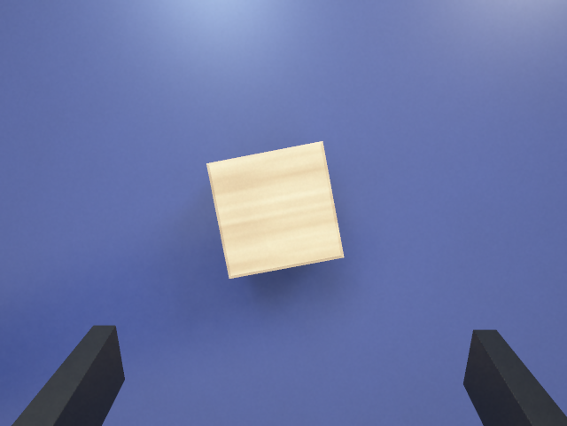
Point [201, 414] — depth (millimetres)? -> Around 230 millimetres.
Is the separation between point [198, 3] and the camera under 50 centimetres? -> Yep.
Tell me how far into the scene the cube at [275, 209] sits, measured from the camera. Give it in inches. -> Around 6.9 inches.
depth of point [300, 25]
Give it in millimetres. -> Around 218 millimetres.
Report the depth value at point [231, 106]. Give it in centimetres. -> Around 22.1 centimetres.
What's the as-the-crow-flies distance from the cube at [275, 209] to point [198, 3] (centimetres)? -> Around 11.8 centimetres.
